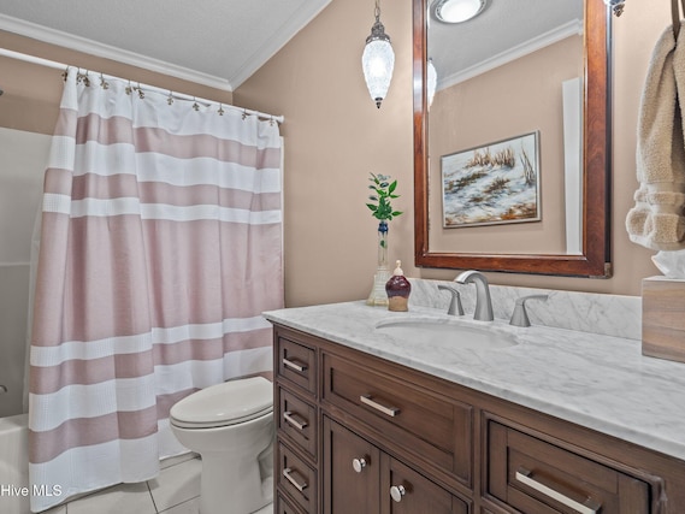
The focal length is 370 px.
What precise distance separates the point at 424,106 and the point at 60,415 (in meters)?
2.05

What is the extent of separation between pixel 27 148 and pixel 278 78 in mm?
1536

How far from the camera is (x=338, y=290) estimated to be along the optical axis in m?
1.92

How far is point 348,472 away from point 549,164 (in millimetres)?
1063

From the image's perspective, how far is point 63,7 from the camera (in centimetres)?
207

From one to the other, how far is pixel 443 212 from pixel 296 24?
154 cm

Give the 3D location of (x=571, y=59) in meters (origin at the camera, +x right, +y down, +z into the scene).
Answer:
(0.66, -0.57, 1.07)

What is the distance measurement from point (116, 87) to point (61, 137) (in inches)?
14.6

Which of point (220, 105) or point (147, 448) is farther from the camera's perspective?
point (220, 105)

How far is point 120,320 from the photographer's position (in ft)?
5.83

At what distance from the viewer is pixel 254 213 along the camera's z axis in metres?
2.27

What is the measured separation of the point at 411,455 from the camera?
32.1 inches

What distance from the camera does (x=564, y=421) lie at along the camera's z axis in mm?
566

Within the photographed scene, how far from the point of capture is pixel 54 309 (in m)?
1.59

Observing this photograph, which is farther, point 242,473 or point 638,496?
point 242,473

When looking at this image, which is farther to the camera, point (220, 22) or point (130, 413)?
point (220, 22)

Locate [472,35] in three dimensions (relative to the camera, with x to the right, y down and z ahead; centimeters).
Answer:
(46, -79, 132)

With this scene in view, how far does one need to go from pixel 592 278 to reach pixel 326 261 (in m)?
1.26

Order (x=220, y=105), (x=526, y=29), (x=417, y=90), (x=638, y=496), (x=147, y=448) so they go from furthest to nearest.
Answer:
1. (x=220, y=105)
2. (x=147, y=448)
3. (x=417, y=90)
4. (x=526, y=29)
5. (x=638, y=496)

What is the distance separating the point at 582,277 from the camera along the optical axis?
3.44 feet

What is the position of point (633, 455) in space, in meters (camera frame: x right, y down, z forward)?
(0.39, 0.27, 0.50)

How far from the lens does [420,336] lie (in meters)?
1.25

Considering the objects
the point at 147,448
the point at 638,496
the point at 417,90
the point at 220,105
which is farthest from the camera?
the point at 220,105
